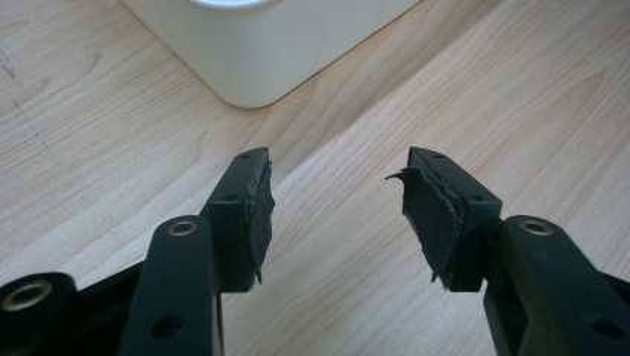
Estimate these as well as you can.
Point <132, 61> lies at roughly 21 cm from the camera.
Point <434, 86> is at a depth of 21 cm.
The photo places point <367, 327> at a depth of 15 cm.
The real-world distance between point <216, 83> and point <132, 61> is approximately 7 cm.
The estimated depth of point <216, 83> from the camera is 18 cm.
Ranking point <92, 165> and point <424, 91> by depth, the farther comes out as point <424, 91>.
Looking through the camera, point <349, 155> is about 19 cm away.
